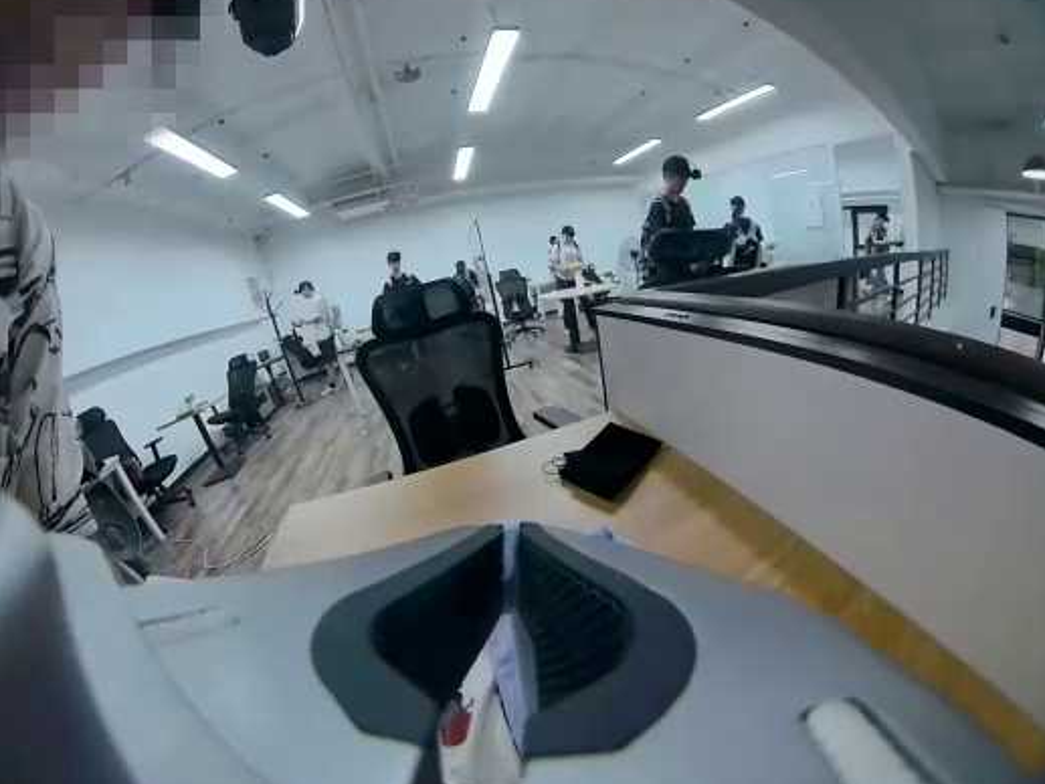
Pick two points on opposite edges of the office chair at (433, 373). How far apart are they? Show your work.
Real span ≈ 47.5 cm
Endpoints: (372, 393), (499, 353)
Span in the image = √((499 - 372)² + (393 - 353)²) = 133 px
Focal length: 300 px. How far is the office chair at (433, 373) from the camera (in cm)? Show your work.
Depth = focal length × real span / span in the image = 300 × 47.5 / 133 = 107.1 cm
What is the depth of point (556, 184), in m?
5.314
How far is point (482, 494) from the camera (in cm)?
53.6
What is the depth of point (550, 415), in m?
0.964
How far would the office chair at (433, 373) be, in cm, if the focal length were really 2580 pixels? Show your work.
Depth = focal length × real span / span in the image = 2580 × 47.5 / 133 = 921.4 cm
